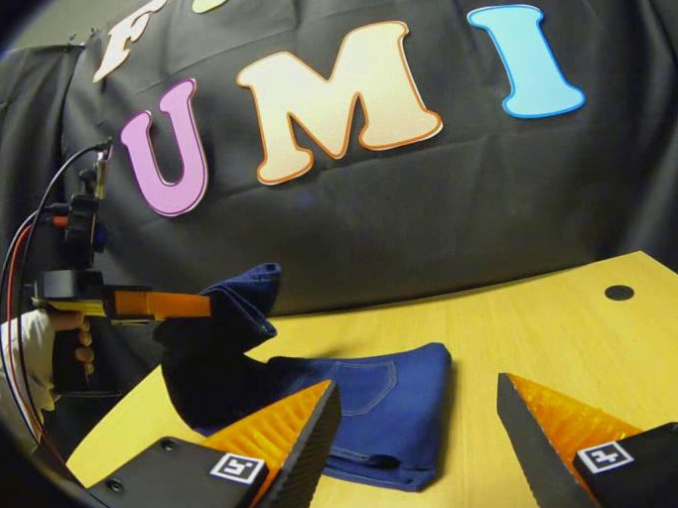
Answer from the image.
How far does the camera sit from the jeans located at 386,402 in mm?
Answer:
332
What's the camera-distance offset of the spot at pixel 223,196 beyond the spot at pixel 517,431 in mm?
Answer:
552
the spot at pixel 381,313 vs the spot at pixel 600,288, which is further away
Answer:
spot at pixel 381,313
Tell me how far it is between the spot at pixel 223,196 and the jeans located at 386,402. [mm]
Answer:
550
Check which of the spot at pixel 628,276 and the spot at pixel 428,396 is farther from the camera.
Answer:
spot at pixel 628,276
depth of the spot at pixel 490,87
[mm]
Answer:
448
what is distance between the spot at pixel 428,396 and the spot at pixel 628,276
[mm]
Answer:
454
